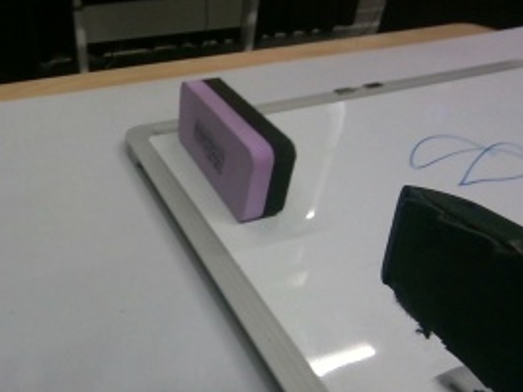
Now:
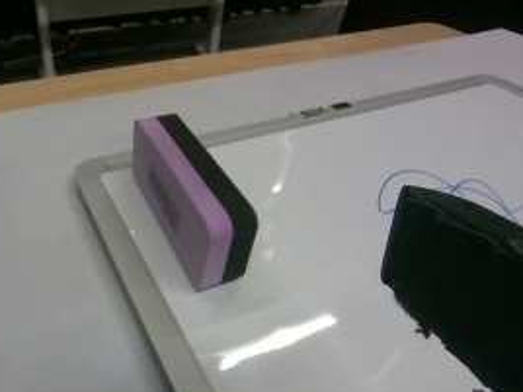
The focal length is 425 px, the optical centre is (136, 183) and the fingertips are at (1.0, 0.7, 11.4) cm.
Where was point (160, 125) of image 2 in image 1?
[206, 86]
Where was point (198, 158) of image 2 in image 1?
[241, 108]
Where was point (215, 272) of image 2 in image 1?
[257, 203]
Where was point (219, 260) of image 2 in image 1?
[261, 188]
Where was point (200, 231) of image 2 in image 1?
[243, 160]
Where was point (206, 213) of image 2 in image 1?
[250, 142]
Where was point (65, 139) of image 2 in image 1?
[114, 114]
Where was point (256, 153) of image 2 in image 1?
[293, 122]
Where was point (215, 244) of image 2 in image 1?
[258, 170]
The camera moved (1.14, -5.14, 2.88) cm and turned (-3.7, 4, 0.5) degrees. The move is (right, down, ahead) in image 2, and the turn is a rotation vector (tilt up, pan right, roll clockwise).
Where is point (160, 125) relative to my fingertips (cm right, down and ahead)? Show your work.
Same point in image 1: (206, 86)
Lens distortion: small
Without the rotation = (206, 86) rotated by (3.7, -4, -0.5) degrees = (176, 57)
Parallax in y = 57 − 125 = -68 px
Pixels from centre = 57 − 183 = -126 px
Depth = (focal length × move down − pixels from centre × move ahead) / parallax = (425 × (-5.14) − (-126) × 2.88) / (-68) = (-2184.5 − (-362.88)) / (-68) = -1821.62 / (-68) = 26.8 cm
Right of the camera = (x − centre x) × depth / focal length = (160 − 136) × 26.8 / 425 = 1.5 cm
Down from the camera = (y − centre y) × depth / focal length = (125 − 183) × 26.8 / 425 = -3.7 cm
From the fingertips = (right, down, depth) − fingertips = (1.5, -3.7, 26.8) − (1.0, 0.7, 11.4) = (0.5, -4.4, 15.4) cm
Would the fingertips close on that exact spot? no
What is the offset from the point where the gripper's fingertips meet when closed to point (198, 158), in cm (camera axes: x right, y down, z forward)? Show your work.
Same point in image 1: (241, 108)
Lens distortion: small
Without the rotation = (241, 108) rotated by (3.7, -4, -0.5) degrees = (210, 80)
Parallax in y = 80 − 158 = -78 px
Pixels from centre = 80 − 183 = -103 px
Depth = (focal length × move down − pixels from centre × move ahead) / parallax = (425 × (-5.14) − (-103) × 2.88) / (-78) = (-2184.5 − (-296.64)) / (-78) = -1887.86 / (-78) = 24.2 cm
Right of the camera = (x − centre x) × depth / focal length = (198 − 136) × 24.2 / 425 = 3.5 cm
Down from the camera = (y − centre y) × depth / focal length = (158 − 183) × 24.2 / 425 = -1.4 cm
From the fingertips = (right, down, depth) − fingertips = (3.5, -1.4, 24.2) − (1.0, 0.7, 11.4) = (2.5, -2.1, 12.8) cm
Would the fingertips close on that exact spot? no
